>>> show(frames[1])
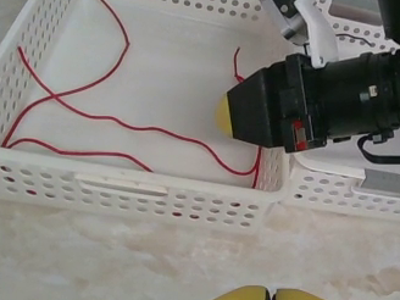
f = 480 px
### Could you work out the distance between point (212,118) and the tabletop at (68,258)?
approximately 8.1 inches

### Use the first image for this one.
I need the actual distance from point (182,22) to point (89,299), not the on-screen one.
approximately 14.5 inches

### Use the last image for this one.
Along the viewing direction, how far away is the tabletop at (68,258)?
approximately 16.0 inches

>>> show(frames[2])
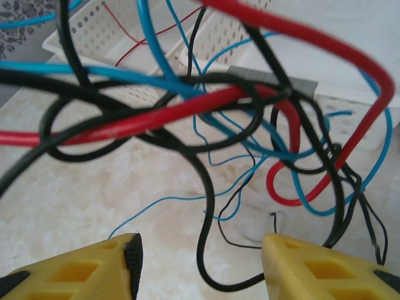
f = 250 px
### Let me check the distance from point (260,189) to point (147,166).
approximately 5.5 inches

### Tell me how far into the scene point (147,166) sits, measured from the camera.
approximately 11.9 inches

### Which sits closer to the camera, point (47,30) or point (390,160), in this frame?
point (390,160)

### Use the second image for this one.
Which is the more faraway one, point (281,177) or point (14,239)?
point (14,239)

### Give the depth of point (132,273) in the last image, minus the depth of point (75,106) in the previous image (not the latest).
-16.5 inches

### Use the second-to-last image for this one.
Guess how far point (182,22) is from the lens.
approximately 24.3 inches

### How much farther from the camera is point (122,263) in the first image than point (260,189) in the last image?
6.4 inches

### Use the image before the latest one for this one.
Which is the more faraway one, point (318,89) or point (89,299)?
point (89,299)

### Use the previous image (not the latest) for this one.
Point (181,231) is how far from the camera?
approximately 17.1 inches

